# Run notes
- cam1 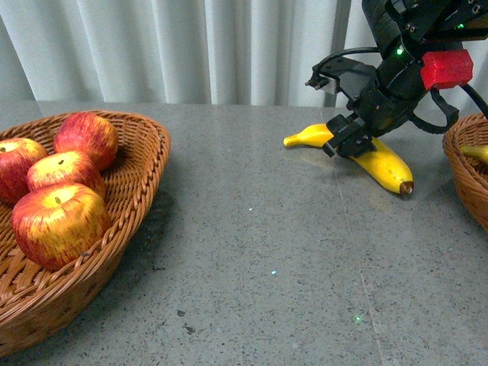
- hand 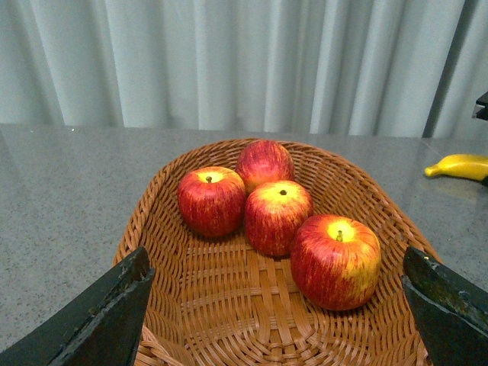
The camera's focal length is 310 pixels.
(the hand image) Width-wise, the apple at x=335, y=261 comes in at 7 cm.
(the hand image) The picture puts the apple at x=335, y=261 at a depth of 21 cm.
